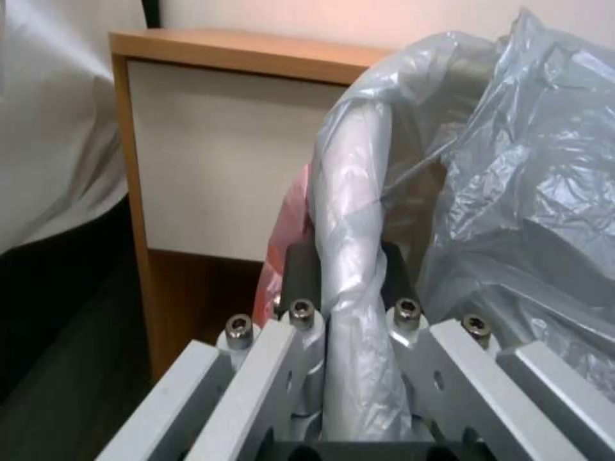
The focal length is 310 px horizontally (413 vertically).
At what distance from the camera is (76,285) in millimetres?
387

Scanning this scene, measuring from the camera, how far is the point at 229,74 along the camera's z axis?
268mm

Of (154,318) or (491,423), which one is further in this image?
(154,318)

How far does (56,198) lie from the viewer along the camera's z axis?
0.300m

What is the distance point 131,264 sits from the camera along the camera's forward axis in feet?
1.708

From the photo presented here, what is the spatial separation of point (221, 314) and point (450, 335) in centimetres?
57.5

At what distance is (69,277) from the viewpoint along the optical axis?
36.8cm

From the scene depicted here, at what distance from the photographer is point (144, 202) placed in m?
0.319

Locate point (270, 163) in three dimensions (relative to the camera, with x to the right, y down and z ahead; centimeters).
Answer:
(-3.5, -4.8, 29.5)

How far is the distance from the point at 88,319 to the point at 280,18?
466mm

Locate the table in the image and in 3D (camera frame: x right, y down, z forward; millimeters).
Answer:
(191,153), at (-110, -55, 297)

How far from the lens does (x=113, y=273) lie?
0.472 meters

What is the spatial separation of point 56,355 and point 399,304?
44.6cm

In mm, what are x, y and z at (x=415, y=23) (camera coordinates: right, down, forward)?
(185, -269, 534)

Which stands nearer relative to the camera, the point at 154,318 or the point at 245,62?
the point at 245,62

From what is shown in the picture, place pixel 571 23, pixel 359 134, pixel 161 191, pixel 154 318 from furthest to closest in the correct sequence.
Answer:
pixel 571 23 → pixel 154 318 → pixel 161 191 → pixel 359 134

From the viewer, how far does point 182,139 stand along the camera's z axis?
11.53 inches

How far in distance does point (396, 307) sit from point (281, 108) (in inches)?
8.26
